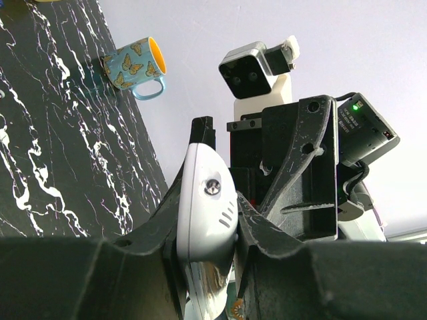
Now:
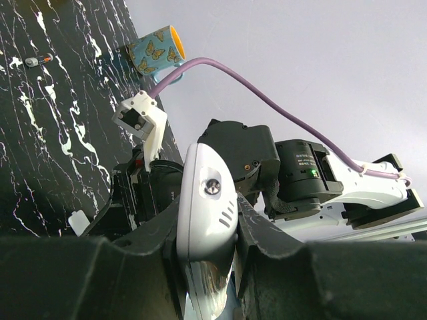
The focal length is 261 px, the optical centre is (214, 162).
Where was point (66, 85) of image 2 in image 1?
[23, 122]
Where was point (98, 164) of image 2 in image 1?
[64, 209]
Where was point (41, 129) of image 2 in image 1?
out of view
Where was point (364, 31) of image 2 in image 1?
[354, 45]
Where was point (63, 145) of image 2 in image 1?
[18, 198]
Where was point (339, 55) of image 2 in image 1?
[328, 69]
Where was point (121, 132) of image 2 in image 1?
[92, 163]
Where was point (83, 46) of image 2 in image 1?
[47, 69]
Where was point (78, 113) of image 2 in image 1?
[39, 153]
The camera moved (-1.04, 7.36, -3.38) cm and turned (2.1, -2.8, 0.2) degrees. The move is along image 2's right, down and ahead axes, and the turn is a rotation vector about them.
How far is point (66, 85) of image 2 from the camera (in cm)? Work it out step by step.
Same point in image 1: (23, 122)
Lens distortion: small
With the camera's turn undone = (23, 122) rotated by (-2.1, 2.8, -0.2) degrees = (43, 134)
Disparity in y = 134 - 85 = 49 px
Pixels from centre = 134 - 162 = -28 px
Depth = (focal length · move down - pixels from centre · move ahead) / disparity = (261 · 7.36 - (-28) · (-3.38)) / 49 = (1920.96 - 94.64) / 49 = 1826.32 / 49 = 37.3 cm
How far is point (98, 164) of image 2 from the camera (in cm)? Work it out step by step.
Same point in image 1: (64, 209)
Lens distortion: small
With the camera's turn undone = (64, 209) rotated by (-2.1, 2.8, -0.2) degrees = (80, 218)
Disparity in y = 218 - 164 = 54 px
Pixels from centre = 218 - 162 = 56 px
Depth = (focal length · move down - pixels from centre · move ahead) / disparity = (261 · 7.36 - 56 · (-3.38)) / 54 = (1920.96 - (-189.28)) / 54 = 2110.24 / 54 = 39.1 cm
